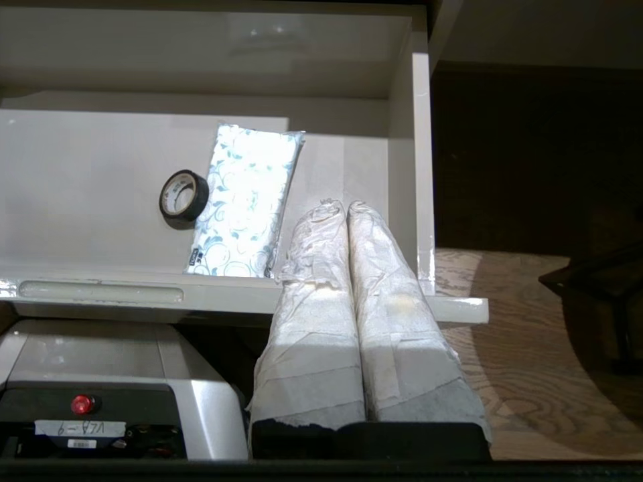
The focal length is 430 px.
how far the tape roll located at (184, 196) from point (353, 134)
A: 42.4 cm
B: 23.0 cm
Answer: B
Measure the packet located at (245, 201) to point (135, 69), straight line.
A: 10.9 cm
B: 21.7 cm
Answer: B
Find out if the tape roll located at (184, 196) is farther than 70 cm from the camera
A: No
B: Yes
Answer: A
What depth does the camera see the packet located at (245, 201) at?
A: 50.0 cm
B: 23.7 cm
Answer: A
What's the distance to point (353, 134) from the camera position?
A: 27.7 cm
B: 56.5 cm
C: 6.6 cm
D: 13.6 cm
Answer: B
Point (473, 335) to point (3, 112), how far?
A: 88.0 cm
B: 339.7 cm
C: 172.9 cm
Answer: A
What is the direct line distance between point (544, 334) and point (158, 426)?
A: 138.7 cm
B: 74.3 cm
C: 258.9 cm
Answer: B
